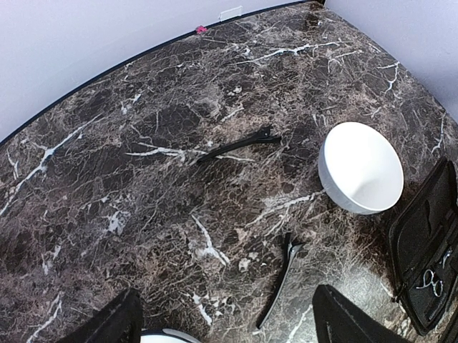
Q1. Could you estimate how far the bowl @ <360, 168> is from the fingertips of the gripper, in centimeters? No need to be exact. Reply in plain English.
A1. Something like 29 centimetres.

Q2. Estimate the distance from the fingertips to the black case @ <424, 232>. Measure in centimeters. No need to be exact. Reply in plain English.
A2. Around 35 centimetres to the black case @ <424, 232>.

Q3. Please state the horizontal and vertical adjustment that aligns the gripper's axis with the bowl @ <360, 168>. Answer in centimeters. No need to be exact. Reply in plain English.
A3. The gripper should go 18 centimetres right and 3 centimetres down.

